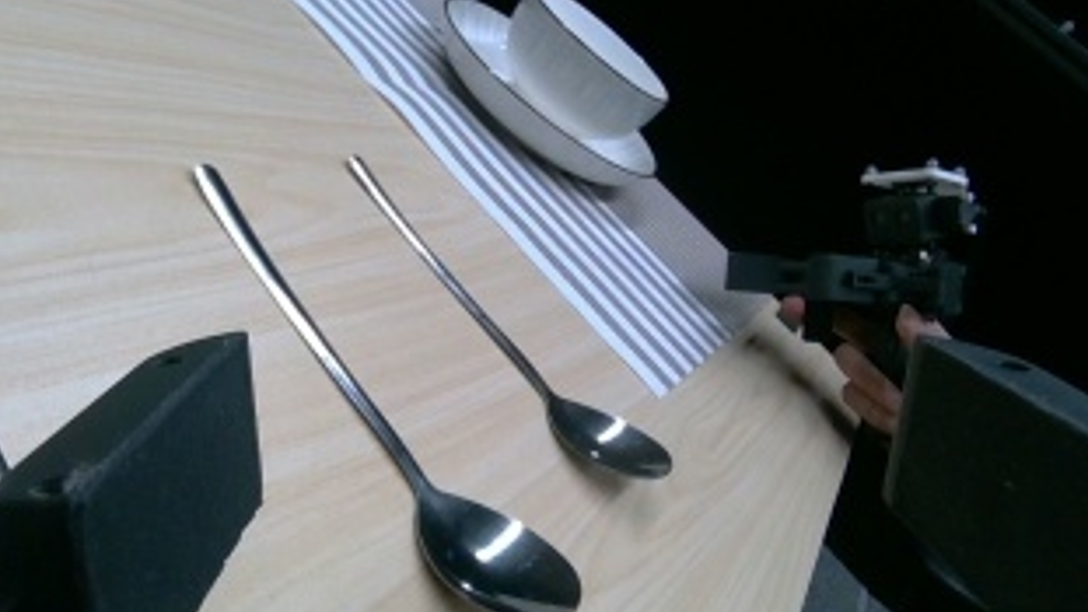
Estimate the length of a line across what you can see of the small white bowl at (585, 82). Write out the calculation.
Actual size ≈ 10.8 cm
Edge pixels: (514, 14), (638, 127)
Size in pixels = √((638 − 514)² + (127 − 14)²) = 168 px
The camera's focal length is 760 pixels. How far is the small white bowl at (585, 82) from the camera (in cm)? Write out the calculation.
Distance from the camera = focal length × actual size / size in pixels = 760 × 10.8 / 168 = 48.9 cm
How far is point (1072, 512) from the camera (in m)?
0.07
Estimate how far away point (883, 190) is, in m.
0.49
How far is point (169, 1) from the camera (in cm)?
33.0
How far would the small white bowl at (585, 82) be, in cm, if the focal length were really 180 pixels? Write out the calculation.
Distance from the camera = focal length × actual size / size in pixels = 180 × 10.8 / 168 = 11.6 cm
